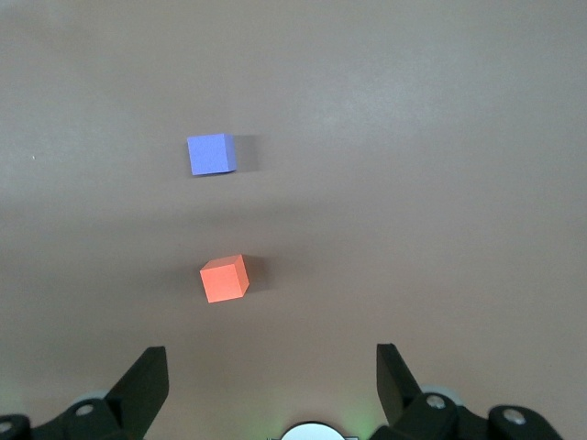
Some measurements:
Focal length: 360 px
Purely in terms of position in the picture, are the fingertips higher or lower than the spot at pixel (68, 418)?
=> higher
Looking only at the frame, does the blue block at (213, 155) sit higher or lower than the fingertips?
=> higher
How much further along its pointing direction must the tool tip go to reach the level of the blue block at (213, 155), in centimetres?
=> 41.3
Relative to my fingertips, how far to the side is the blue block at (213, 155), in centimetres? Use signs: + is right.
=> -11.5
